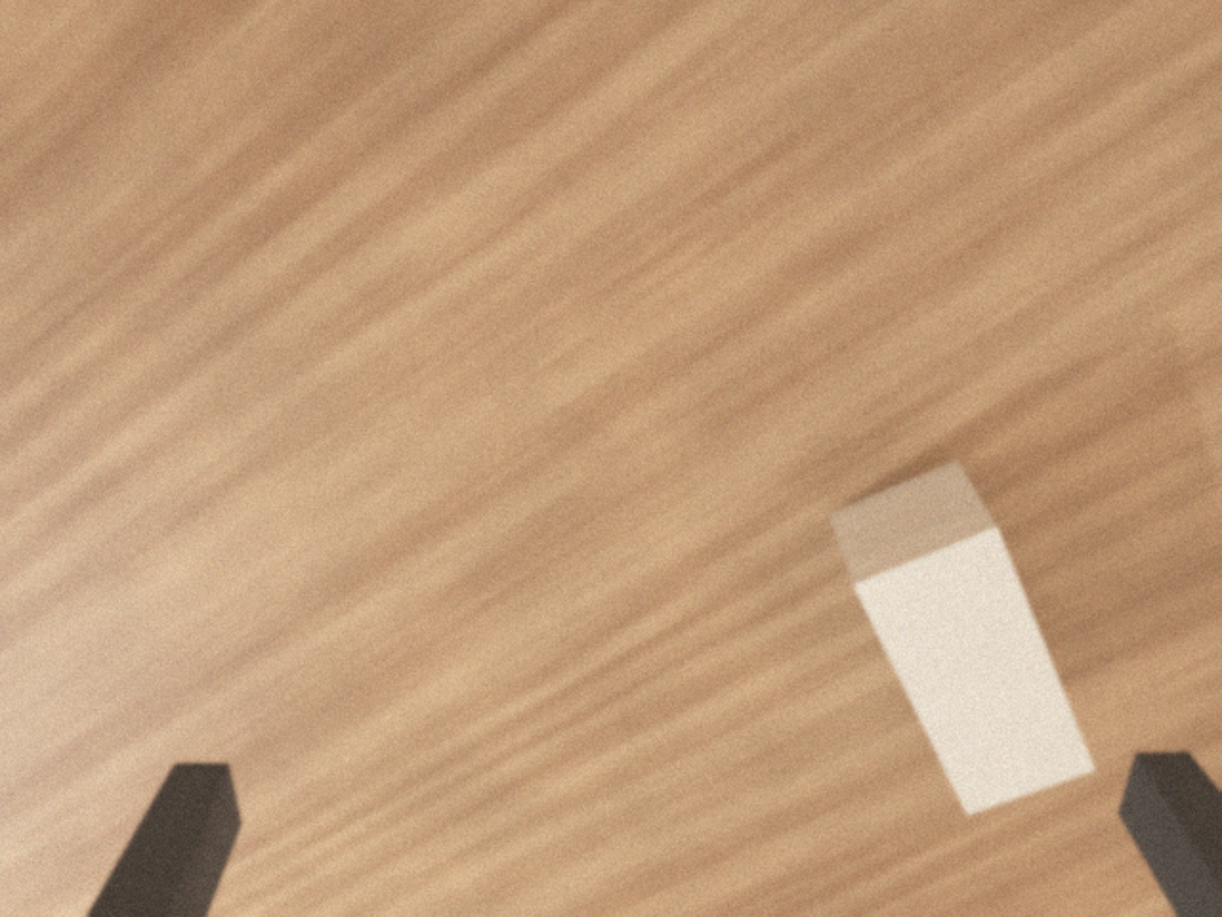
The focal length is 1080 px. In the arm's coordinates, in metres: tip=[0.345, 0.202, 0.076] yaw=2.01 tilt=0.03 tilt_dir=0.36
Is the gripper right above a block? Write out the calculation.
Block: pixel (961, 637)
Spot straight below the gripper: (641, 343)
Gap right in the picture ≈ 0.074 m
Gap up in the picture ≈ -0.061 m
Picture right, in the arm's axes = (cos(yaw), sin(yaw)) = (cos(2.01), sin(2.01)) = (-0.425, 0.905)
Picture up, in the arm's axes = (-sin(yaw), cos(yaw)) = (-0.905, -0.425)
Move = gap right × picture right + gap up × picture up = 0.074 × (-0.425, 0.905) + (-0.061) × (-0.905, -0.425) = (0.024, 0.093) m
New position = tip + move = (0.345, 0.202) + (0.024, 0.093) = (0.369, 0.295) m
Length of the move = √(0.024² + 0.093²) = 0.096 m
Lined up (within 0.02 m)? 0.096 ≥ 0.02, so no
